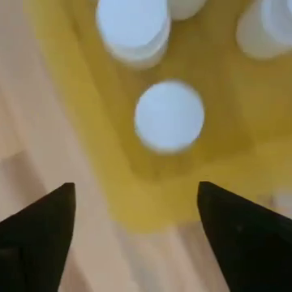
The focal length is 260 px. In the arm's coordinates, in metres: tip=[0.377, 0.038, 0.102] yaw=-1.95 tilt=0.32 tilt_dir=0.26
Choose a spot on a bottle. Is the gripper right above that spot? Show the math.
Bottle: pixel (168, 116)
Going straight down, the gripper lands at: (154, 160)
Gap right in the picture ≈ 0.011 m
Gap up in the picture ≈ 0.034 m
Picture right, in the arm's axes = (cos(yaw), sin(yaw)) = (cos(-1.95), sin(-1.95)) = (-0.370, -0.929)
Picture up, in the arm's axes = (-sin(yaw), cos(yaw)) = (0.929, -0.370)
Move = gap right · picture right + gap up · picture up = 0.011 · (-0.370, -0.929) + 0.034 · (0.929, -0.370) = (0.028, -0.023) m
New position = tip + move = (0.377, 0.038) + (0.028, -0.023) = (0.405, 0.015) m
Distance to move = √(0.028² + (-0.023)²) = 0.036 m
Lined up (within 0.02 m)? 0.036 ≥ 0.02, so no
